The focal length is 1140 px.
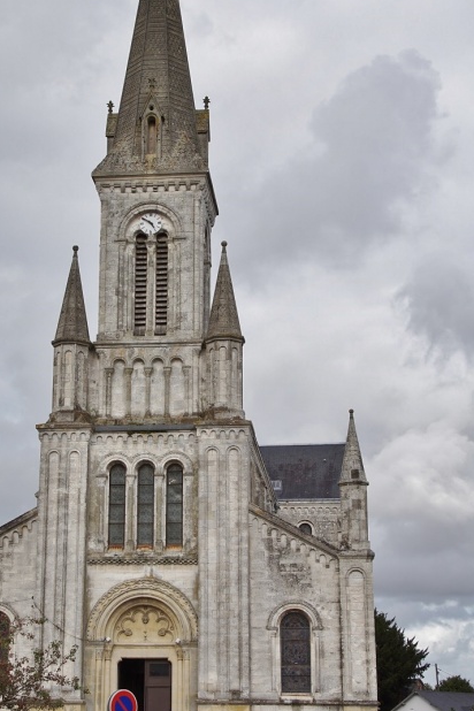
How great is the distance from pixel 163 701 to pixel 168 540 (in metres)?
5.65

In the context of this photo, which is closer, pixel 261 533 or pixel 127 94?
pixel 261 533

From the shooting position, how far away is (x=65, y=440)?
4150 cm

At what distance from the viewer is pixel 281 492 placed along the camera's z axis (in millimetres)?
72240

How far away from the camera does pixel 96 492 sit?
1633 inches

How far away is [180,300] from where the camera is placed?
1768 inches

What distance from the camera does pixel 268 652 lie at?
39.5 metres

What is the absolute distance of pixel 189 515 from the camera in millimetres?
41066

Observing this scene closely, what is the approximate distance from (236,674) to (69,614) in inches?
243

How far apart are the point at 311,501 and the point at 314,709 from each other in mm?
32554

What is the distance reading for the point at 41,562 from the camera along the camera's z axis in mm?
40369

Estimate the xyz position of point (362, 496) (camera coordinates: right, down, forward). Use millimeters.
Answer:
(4519, 5063, 41078)

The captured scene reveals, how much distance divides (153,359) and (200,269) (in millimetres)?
4398

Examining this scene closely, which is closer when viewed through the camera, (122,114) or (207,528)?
(207,528)

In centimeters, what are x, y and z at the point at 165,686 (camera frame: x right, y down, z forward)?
(-256, 1175, 4036)

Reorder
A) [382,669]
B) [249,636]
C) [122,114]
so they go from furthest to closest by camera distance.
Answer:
[382,669], [122,114], [249,636]

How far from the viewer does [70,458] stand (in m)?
41.4

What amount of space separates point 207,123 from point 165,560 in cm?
2004

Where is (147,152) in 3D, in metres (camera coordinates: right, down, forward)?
(-3.72, -8.47, 47.46)

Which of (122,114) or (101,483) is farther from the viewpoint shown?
(122,114)

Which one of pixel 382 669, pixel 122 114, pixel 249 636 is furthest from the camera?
pixel 382 669

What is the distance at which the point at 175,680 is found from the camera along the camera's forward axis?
39.9 m

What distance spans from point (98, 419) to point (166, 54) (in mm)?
17167
